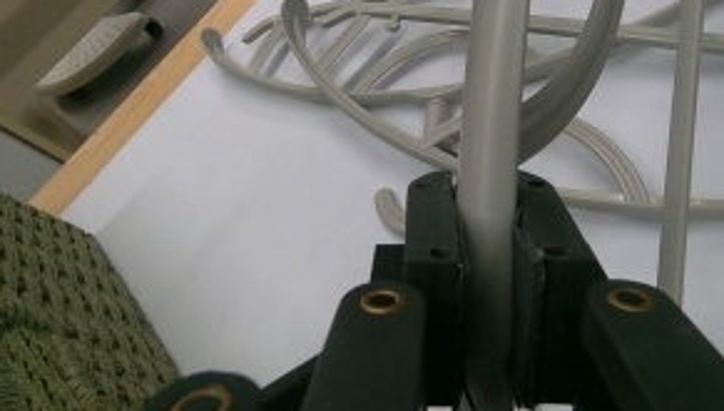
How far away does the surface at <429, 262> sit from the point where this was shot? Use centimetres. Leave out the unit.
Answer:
7.8
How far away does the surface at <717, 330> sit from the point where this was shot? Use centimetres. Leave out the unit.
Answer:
19.4
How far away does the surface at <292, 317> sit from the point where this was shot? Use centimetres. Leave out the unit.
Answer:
29.5
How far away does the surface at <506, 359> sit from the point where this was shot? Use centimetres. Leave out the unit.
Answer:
8.6
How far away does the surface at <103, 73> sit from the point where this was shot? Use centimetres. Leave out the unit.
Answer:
189.6
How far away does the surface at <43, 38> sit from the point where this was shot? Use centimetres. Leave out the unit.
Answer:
130.2
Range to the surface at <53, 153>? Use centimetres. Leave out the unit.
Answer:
139.6
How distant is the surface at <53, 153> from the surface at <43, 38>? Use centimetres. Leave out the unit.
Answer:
27.2
